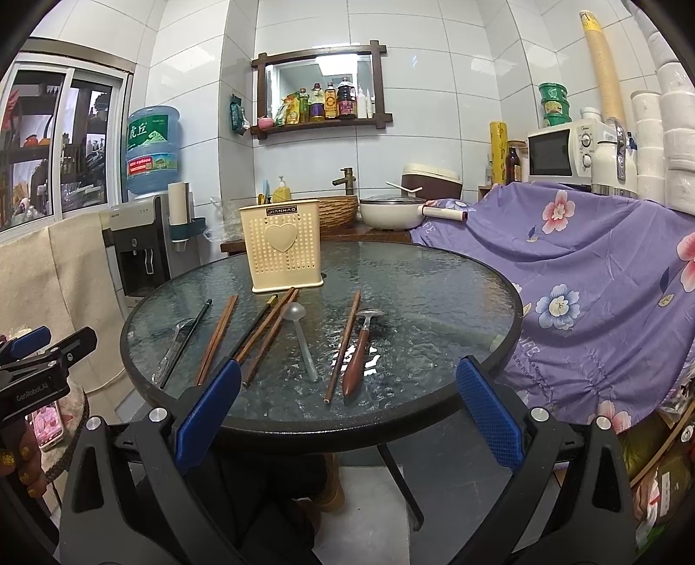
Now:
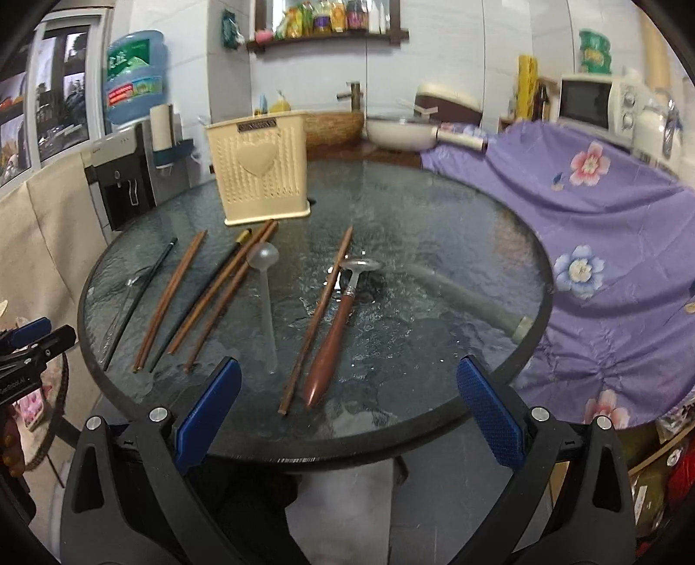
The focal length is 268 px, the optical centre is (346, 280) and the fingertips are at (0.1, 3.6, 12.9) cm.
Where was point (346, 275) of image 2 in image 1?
[360, 322]
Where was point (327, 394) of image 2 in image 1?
[358, 392]
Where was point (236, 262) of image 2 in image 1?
[271, 317]
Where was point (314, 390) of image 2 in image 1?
[347, 389]
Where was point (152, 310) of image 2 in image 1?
[203, 349]
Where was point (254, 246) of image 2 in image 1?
[283, 306]
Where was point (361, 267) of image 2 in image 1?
[371, 313]
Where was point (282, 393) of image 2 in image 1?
[324, 392]
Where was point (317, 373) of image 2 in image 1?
[349, 376]
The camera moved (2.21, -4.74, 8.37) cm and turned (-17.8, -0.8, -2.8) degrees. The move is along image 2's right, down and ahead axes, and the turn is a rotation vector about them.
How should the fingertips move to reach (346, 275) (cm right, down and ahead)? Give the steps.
In image 1: (360, 322)
Lens distortion: small
With the camera's turn undone = (360, 322) rotated by (17.8, 0.8, 2.8) degrees = (364, 239)
Shift in y = 239 - 275 = -36 px
Pixels from centre = 239 - 280 = -41 px
Depth = (focal length * move down - pixels from centre * move ahead) / shift = (268 * (-4.74) - (-41) * 8.37) / (-36) = (-1270.32 - (-343.17)) / (-36) = -927.15 / (-36) = 25.8 cm
Right of the camera = (x - centre x) * depth / focal length = (346 - 346) * 25.8 / 268 = 0.0 cm
Down from the camera = (y - centre y) * depth / focal length = (275 - 280) * 25.8 / 268 = -0.5 cm
From the fingertips = (right, down, depth) - fingertips = (0.0, -0.5, 25.8) - (0.1, 3.6, 12.9) = (-0.1, -4.1, 12.9) cm
Between the fingers? no
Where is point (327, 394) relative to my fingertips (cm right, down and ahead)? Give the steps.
In image 1: (358, 392)
Lens distortion: small
With the camera's turn undone = (358, 392) rotated by (17.8, 0.8, 2.8) degrees = (358, 303)
Shift in y = 303 - 394 = -91 px
Pixels from centre = 303 - 280 = 23 px
Depth = (focal length * move down - pixels from centre * move ahead) / shift = (268 * (-4.74) - 23 * 8.37) / (-91) = (-1270.32 - 192.51) / (-91) = -1462.83 / (-91) = 16.1 cm
Right of the camera ~ -1.2 cm
Down from the camera ~ 7.3 cm
From the fingertips = (right, down, depth) - fingertips = (-1.2, 7.3, 16.1) - (0.1, 3.6, 12.9) = (-1.3, 3.7, 3.2) cm
Between the fingers? no
